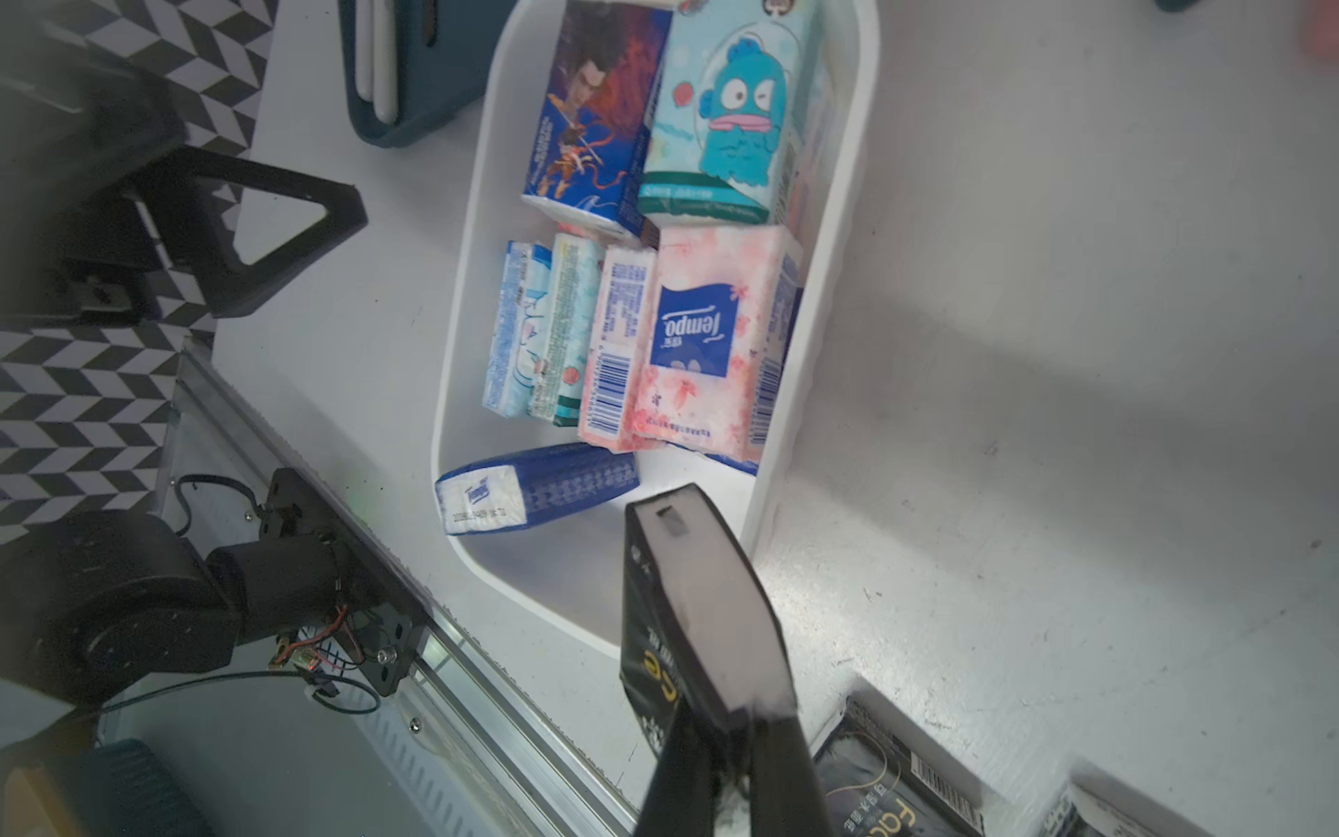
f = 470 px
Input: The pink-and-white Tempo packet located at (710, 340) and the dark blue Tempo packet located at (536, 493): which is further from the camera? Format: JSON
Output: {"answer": "dark blue Tempo packet"}
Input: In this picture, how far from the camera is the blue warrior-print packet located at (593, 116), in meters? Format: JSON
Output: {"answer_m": 0.179}
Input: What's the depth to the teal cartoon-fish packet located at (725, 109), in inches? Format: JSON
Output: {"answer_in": 6.1}
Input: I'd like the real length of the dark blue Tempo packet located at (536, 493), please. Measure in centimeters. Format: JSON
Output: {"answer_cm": 9.0}
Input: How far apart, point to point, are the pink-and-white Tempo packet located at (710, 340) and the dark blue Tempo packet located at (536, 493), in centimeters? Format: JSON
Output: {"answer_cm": 9.3}
